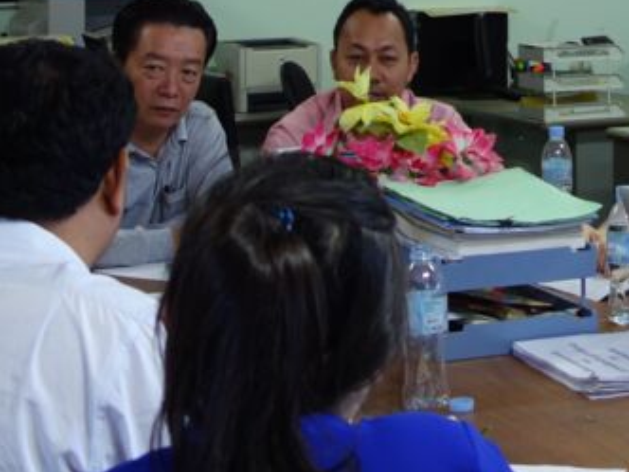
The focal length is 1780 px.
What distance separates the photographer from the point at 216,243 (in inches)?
51.8

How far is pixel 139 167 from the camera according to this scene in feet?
13.3

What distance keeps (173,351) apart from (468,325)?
1.68 m

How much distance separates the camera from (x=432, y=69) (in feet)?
23.4

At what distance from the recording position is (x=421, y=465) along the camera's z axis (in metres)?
1.28

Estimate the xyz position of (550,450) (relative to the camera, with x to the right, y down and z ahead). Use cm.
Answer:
(31, 28, 235)

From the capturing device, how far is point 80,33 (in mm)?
6402

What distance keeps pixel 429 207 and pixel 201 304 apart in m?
1.65

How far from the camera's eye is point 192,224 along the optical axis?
136 centimetres

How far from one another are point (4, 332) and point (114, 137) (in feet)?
1.03

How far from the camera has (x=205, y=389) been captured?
1282mm

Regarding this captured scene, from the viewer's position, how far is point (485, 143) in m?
3.16

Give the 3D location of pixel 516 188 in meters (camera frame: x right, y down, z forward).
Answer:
(0.34, -0.08, 3.04)

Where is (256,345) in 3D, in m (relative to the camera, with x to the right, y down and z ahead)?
(-0.04, 0.08, 1.28)

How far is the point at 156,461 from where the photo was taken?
131cm

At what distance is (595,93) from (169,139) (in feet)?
9.04

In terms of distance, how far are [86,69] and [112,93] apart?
0.04 m
